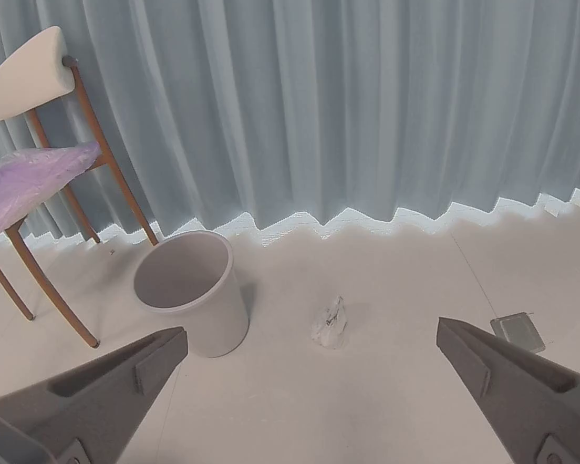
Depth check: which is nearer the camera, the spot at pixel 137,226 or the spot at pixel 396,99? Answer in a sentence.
The spot at pixel 396,99 is closer.
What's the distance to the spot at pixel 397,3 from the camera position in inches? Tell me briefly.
Roughly 19.3 in from the viewpoint.
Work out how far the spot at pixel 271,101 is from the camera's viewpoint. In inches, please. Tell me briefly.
28.9 in or so.
